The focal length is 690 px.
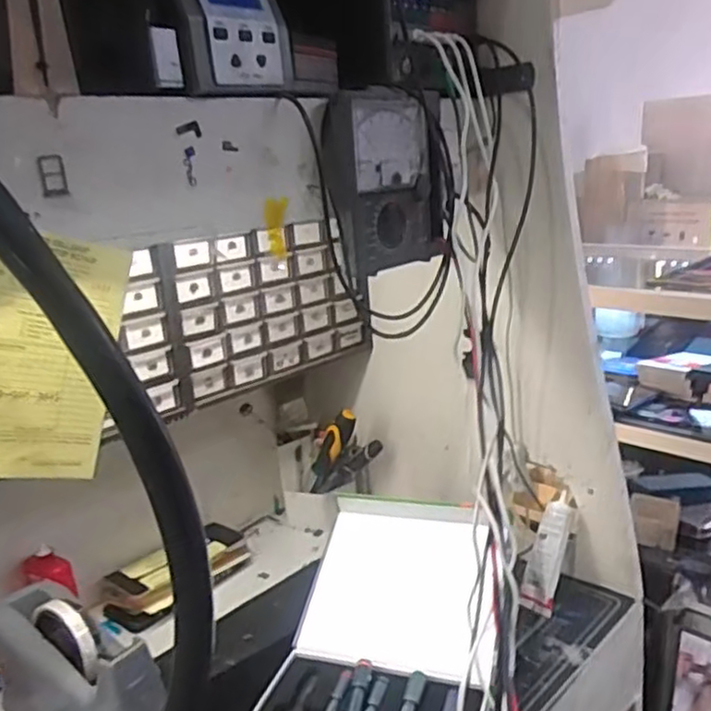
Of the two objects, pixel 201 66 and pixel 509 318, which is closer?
pixel 201 66

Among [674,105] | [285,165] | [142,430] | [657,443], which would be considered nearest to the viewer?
[142,430]

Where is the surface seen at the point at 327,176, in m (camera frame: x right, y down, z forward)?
(-0.024, -0.151, 0.578)

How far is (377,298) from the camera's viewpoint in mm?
890

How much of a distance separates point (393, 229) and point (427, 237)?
0.181ft

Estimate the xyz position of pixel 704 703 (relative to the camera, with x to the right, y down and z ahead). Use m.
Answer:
(0.581, 0.578, 1.141)

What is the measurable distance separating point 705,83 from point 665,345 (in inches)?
37.61

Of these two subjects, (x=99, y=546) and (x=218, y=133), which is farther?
(x=99, y=546)

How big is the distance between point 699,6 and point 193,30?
1829mm

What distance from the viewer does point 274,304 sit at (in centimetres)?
78.0

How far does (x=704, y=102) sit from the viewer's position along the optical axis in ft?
4.96

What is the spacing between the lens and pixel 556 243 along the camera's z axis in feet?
2.26

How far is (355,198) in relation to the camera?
0.57 metres

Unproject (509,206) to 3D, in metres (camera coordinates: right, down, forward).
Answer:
(0.156, -0.152, 0.697)

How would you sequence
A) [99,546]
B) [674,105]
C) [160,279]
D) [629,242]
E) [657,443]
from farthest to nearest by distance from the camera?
1. [674,105]
2. [629,242]
3. [657,443]
4. [99,546]
5. [160,279]

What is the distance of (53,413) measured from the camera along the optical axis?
427 mm

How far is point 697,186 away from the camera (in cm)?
157.1

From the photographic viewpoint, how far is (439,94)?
0.62m

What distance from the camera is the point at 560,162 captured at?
66.8 cm

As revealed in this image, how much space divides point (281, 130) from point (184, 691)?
1.341ft

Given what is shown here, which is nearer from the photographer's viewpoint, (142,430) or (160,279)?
(142,430)

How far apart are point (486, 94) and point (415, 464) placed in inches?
18.84

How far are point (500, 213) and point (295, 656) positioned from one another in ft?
1.55
